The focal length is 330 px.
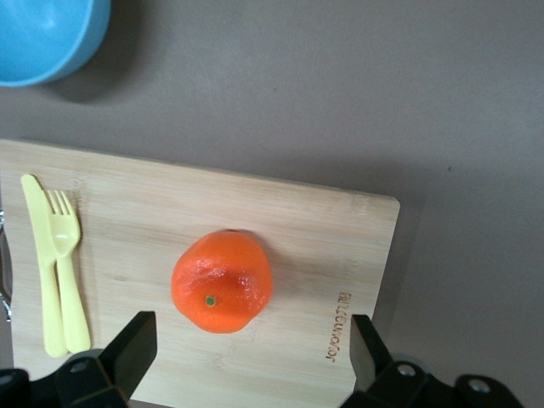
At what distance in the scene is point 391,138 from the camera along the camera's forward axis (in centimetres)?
25.8

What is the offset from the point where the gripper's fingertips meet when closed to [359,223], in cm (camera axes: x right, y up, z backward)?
(7.8, 4.9, -9.8)

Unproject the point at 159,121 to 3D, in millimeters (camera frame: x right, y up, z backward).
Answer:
(-94, 70, -267)

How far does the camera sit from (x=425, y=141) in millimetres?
256

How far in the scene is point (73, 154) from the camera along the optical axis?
10.51 inches

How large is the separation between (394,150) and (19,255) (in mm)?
339

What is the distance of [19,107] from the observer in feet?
0.89

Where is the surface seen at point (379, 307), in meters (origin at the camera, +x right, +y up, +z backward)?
(0.093, -0.089, -0.293)

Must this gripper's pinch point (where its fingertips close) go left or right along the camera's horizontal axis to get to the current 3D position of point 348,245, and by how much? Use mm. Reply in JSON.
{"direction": "right", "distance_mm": 70}

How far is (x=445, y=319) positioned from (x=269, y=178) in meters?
0.20

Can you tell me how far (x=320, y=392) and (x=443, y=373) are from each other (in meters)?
0.12

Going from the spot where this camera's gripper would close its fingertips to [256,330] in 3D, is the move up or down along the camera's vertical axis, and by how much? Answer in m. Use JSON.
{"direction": "down", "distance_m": 0.048}

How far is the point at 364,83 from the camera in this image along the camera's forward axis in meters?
0.25

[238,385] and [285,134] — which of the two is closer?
[285,134]

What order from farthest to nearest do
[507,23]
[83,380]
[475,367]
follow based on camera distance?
1. [475,367]
2. [507,23]
3. [83,380]

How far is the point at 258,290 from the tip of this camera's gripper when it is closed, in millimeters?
71

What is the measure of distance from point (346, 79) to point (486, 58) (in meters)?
0.10

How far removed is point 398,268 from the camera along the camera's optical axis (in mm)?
283

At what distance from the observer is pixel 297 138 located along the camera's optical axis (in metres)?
0.26

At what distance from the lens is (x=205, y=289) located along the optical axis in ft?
0.75

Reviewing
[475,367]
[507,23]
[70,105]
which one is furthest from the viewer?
[475,367]

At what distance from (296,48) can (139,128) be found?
14.0 centimetres

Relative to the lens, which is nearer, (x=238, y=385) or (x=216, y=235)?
(x=216, y=235)

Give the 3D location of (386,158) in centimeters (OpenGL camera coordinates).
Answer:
(8.9, 3.9, -26.1)

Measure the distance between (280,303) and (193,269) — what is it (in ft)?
0.30

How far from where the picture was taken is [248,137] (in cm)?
26.5
